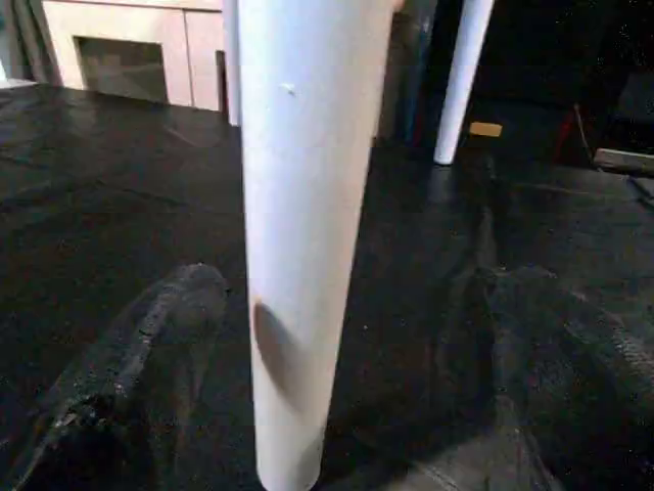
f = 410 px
1. Which one is deeper in the image, the point at <271, 455> or the point at <295, 59>?
The point at <271, 455>
2. Give a pixel on a leg, and its distance along the optical axis in centimeters. If something is missing from the image, reply 'NOT_FOUND'.
<295, 235>, 9 cm
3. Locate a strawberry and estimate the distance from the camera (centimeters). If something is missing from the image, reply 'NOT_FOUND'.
NOT_FOUND
